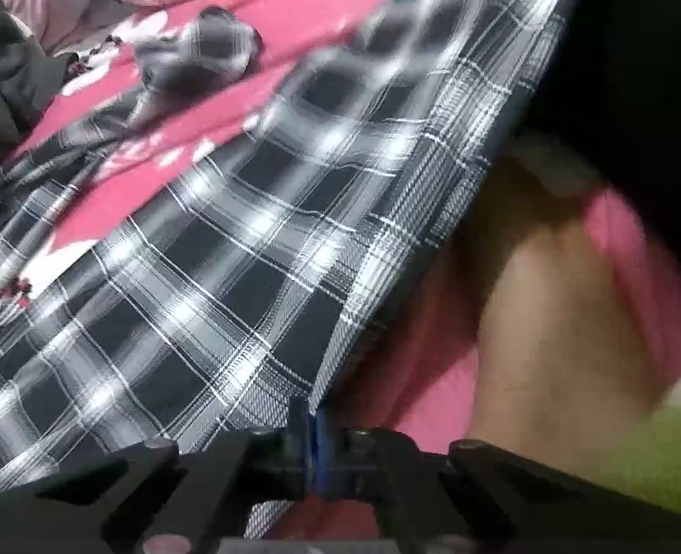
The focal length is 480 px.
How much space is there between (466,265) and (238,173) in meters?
0.140

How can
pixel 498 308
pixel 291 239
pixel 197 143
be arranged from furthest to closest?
pixel 197 143 → pixel 291 239 → pixel 498 308

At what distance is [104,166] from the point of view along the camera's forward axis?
30.1 cm

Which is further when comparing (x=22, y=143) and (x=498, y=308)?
(x=22, y=143)

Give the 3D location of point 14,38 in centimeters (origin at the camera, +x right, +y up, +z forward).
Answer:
(-40.5, 31.1, 44.3)

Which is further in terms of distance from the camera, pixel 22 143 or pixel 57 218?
pixel 22 143

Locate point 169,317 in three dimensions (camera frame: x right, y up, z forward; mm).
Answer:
(-82, -19, 219)

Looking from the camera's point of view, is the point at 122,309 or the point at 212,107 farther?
the point at 212,107

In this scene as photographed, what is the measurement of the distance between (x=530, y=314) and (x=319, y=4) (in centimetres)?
31.8

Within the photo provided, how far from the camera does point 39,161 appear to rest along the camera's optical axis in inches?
12.69

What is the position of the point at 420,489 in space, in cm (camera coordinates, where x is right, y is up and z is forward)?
(1.3, -3.3, 6.9)

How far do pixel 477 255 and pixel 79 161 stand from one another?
288 mm

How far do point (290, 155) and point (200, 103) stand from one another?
0.101 metres

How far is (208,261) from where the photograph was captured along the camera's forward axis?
0.232 metres

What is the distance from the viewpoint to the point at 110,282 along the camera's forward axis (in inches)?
9.40

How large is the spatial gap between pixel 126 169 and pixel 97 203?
0.030 metres

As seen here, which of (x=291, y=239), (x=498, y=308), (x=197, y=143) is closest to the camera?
(x=498, y=308)

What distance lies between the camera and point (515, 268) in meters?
0.175

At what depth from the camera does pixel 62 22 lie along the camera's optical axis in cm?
47.5

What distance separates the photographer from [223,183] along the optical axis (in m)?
0.259

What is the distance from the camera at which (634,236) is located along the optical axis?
0.174 m

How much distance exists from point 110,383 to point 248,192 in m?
0.123

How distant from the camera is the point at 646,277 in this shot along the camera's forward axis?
0.165 metres
